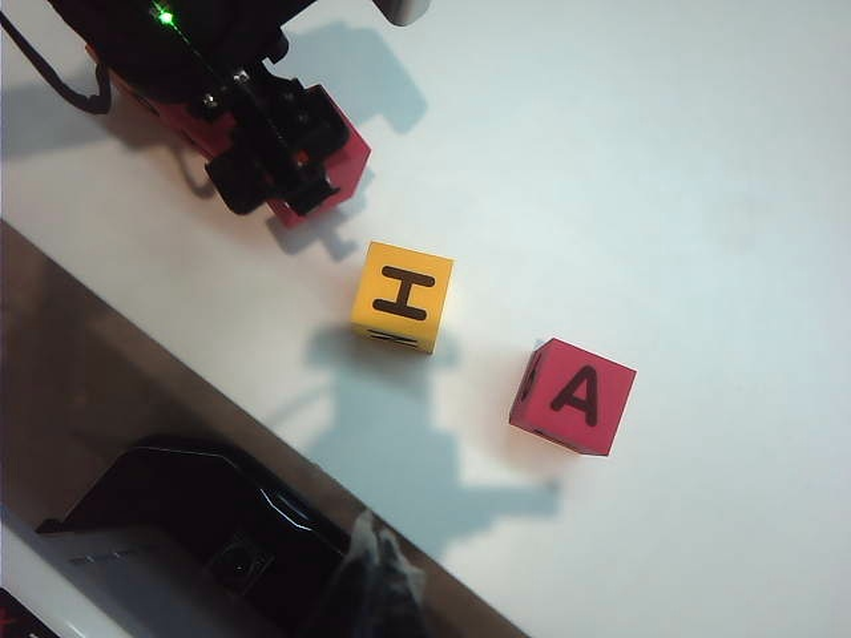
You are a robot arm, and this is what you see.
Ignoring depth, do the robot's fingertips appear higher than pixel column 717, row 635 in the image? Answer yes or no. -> yes
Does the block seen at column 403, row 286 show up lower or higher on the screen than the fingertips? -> higher
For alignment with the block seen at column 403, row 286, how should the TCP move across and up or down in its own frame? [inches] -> 0.5 inches to the left / 3.3 inches down
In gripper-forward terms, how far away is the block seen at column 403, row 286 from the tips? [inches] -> approx. 9.5 inches
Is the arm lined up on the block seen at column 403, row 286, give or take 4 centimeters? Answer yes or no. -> no
